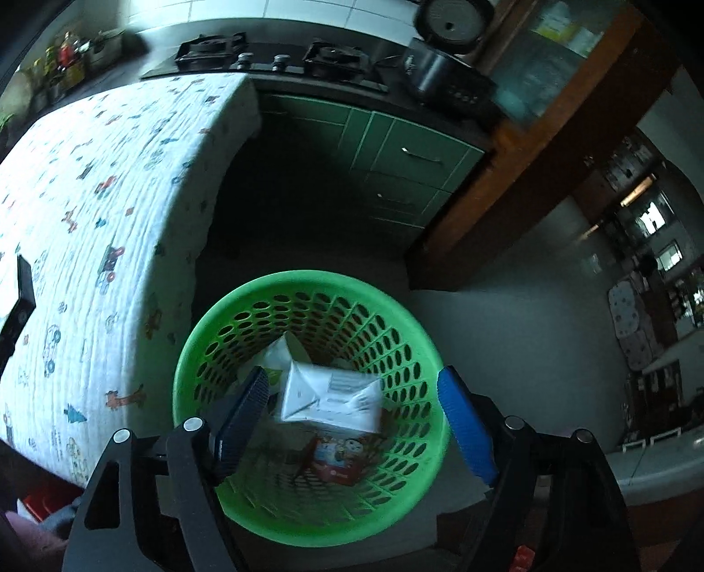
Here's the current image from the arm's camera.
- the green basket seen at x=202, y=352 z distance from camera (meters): 0.222
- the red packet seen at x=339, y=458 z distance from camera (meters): 0.260
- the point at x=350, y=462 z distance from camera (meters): 0.261
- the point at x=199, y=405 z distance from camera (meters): 0.217
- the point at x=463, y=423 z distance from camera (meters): 0.083
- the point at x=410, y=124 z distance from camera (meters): 0.629
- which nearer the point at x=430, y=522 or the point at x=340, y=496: point at x=340, y=496
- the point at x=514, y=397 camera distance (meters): 1.189
